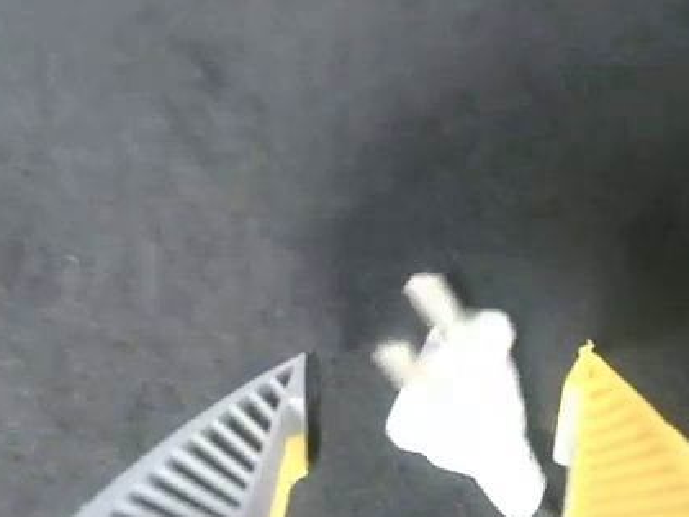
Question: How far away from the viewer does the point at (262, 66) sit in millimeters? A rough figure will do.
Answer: 109

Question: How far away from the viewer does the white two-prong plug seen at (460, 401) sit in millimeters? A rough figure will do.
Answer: 132

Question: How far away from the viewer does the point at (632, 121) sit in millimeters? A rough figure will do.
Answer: 111

